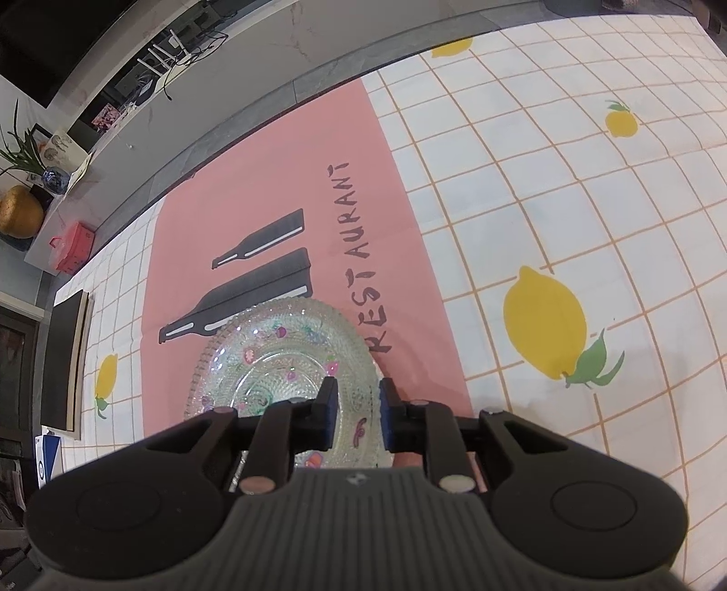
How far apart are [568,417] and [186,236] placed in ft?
1.238

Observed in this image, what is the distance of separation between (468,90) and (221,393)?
313 millimetres

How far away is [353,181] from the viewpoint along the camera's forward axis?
260mm

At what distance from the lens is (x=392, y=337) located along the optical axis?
0.208 metres

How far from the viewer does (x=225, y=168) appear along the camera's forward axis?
347 mm

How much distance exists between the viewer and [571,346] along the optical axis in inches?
6.45

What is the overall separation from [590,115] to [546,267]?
0.500 feet

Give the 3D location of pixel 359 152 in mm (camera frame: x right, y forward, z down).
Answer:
(1, 269, -130)

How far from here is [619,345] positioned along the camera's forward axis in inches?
5.97

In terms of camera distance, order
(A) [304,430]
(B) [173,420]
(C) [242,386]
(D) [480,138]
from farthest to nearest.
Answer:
(B) [173,420] → (D) [480,138] → (C) [242,386] → (A) [304,430]

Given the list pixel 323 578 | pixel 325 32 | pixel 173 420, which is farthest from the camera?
pixel 325 32

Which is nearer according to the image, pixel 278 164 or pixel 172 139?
pixel 278 164

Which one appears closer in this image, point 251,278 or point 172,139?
point 251,278

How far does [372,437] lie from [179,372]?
20.6 cm

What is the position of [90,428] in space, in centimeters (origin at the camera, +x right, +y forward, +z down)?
(-34.5, 31.6, 15.6)

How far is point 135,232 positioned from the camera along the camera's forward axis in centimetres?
39.7

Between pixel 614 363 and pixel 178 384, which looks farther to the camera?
pixel 178 384

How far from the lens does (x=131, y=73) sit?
0.994 metres

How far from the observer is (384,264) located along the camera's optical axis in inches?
8.85

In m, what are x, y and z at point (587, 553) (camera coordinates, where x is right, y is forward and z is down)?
(0.036, 0.033, 0.039)

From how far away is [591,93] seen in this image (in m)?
0.200

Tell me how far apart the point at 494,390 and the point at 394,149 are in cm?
19.8

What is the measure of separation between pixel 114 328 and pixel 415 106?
0.420m
